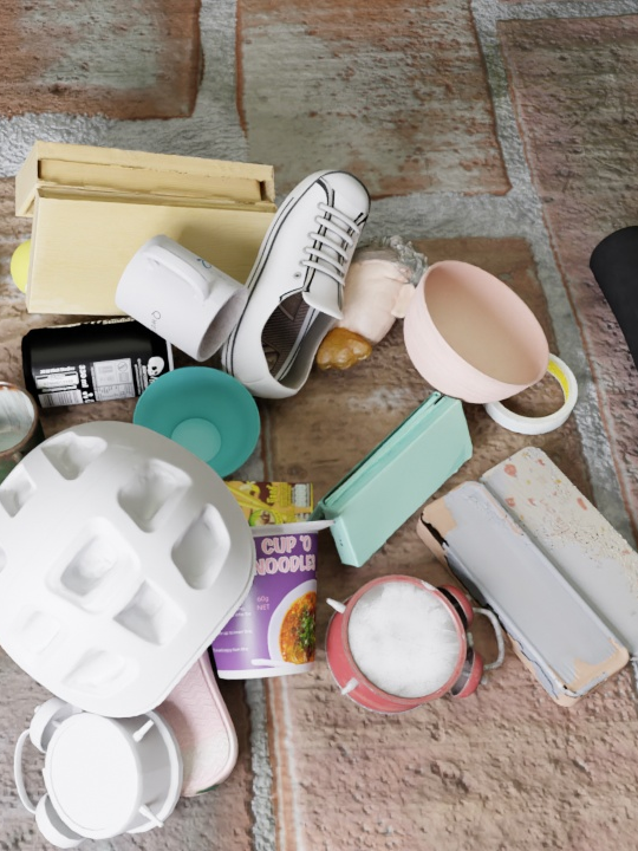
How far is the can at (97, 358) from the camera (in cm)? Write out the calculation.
Edges: (22, 370), (171, 352)
True size across the line of sight ≈ 15.1 cm
Size in pixels = sqrt((171 - 22)^2 + (370 - 352)^2) = 150 px
Focal length ≈ 1080 px
Distance from the camera = focal length * true size / size in pixels = 1080 * 15.1 / 150 = 108.7 cm
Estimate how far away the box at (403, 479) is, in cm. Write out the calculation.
Edges: (334, 540), (464, 410)
True size across the line of sight ≈ 17.1 cm
Size in pixels = sqrt((464 - 334)^2 + (540 - 410)^2) = 184 px
Distance from the camera = focal length * true size / size in pixels = 1080 * 17.1 / 184 = 100.4 cm
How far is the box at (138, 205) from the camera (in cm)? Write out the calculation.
Edges: (15, 198), (277, 208)
True size across the line of sight ≈ 26.9 cm
Size in pixels = sqrt((277 - 15)^2 + (208 - 198)^2) = 262 px
Distance from the camera = focal length * true size / size in pixels = 1080 * 26.9 / 262 = 110.9 cm
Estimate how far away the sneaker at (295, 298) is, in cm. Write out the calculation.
Edges: (339, 170), (256, 397)
True size across the line of sight ≈ 23.7 cm
Size in pixels = sqrt((339 - 256)^2 + (397 - 170)^2) = 242 px
Distance from the camera = focal length * true size / size in pixels = 1080 * 23.7 / 242 = 105.8 cm
